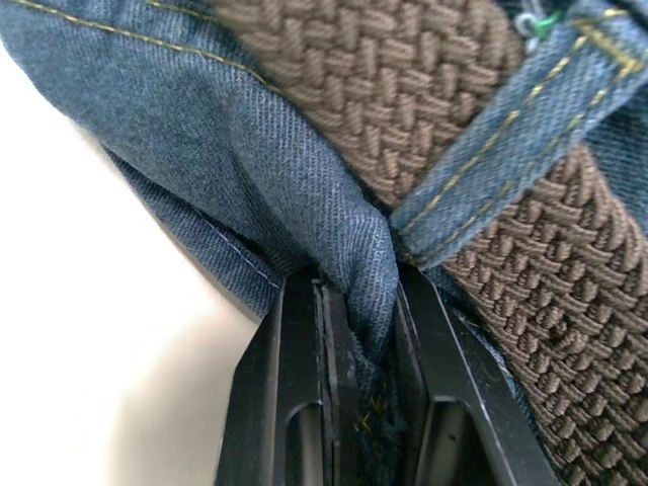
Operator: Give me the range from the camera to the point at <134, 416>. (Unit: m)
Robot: 0.094
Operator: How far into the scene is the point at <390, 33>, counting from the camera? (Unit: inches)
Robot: 2.4
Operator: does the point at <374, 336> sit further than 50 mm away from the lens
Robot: Yes
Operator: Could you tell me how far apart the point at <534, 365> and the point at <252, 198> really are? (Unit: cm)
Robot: 6.5
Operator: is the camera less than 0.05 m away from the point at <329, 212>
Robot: No
